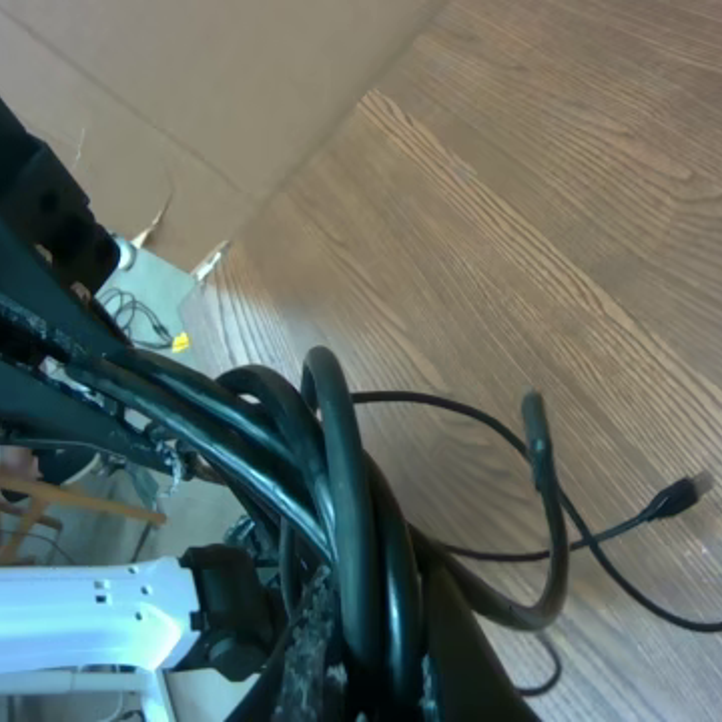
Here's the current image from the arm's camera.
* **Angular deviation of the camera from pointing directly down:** 46 degrees
